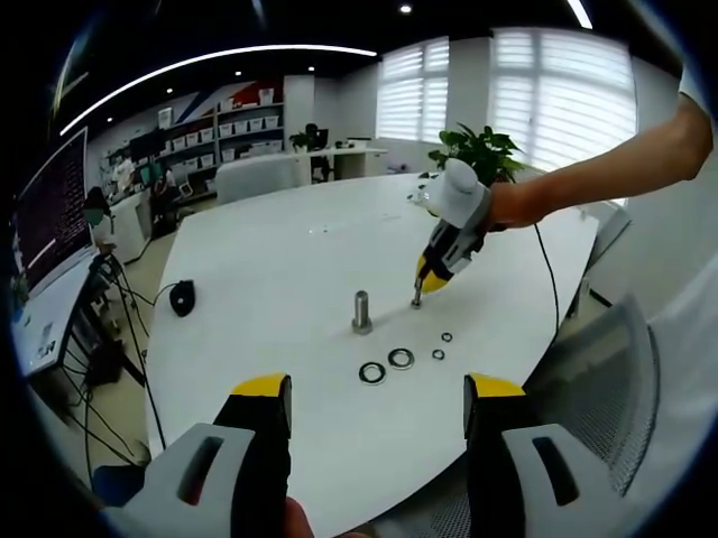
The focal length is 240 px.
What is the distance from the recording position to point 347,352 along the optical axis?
0.323m

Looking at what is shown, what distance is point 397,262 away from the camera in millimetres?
524

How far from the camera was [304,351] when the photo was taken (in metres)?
0.320

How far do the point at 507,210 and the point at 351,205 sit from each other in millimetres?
669

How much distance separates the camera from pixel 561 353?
0.311 m

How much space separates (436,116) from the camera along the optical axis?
8.904 feet

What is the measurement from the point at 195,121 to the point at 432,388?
5.098 m

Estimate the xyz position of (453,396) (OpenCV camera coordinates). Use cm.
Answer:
(10.4, 15.6, 26.3)

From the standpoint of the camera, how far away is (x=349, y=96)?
3.988 m

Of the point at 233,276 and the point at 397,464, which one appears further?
the point at 233,276

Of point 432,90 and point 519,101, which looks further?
point 432,90

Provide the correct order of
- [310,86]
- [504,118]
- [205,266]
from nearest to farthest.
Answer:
[205,266], [504,118], [310,86]

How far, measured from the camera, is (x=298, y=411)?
0.791ft

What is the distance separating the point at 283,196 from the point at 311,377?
0.912 metres

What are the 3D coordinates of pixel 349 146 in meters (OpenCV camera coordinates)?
(-0.339, -1.924, 3.193)

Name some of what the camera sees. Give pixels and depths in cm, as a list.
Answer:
- large upright bolt [359, 311]: 33.2 cm

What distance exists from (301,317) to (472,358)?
0.910 feet

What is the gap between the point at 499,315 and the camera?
0.386 m
